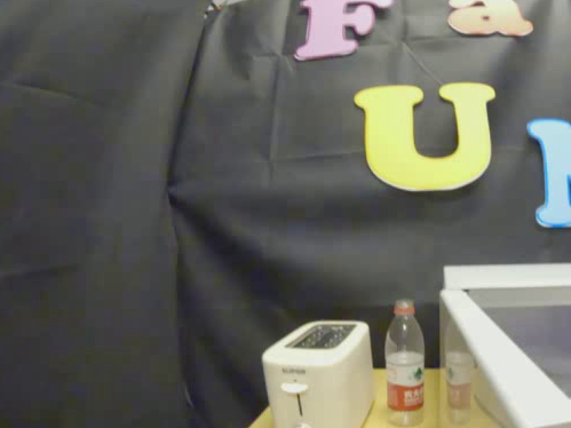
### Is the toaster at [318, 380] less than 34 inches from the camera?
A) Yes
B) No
A

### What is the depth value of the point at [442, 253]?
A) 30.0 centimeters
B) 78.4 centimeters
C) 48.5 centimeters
B

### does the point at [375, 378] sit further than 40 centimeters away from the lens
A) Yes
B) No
A

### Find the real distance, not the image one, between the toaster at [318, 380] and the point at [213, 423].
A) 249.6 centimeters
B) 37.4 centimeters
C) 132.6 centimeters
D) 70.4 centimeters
D

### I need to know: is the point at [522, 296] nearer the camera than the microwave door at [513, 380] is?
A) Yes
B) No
B

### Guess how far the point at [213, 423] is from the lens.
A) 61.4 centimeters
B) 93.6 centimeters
B

